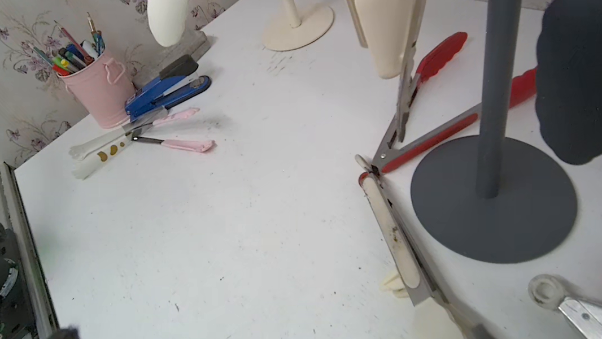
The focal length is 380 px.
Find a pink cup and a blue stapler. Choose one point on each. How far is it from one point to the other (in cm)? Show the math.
Pink cup: at (101, 85), depth ≈ 64.4 cm
Blue stapler: at (154, 96), depth ≈ 66.4 cm
Offset in the image plane ≈ 8.6 cm
Depth offset = 66.4 - 64.4 = 2.0 cm
Total distance = sqrt(offset in the image plane^2 + depth offset^2) = sqrt(8.6^2 + 2.0^2) = 8.8 cm
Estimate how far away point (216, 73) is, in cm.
70.3
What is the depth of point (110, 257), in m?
0.486
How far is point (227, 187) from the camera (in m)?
0.501
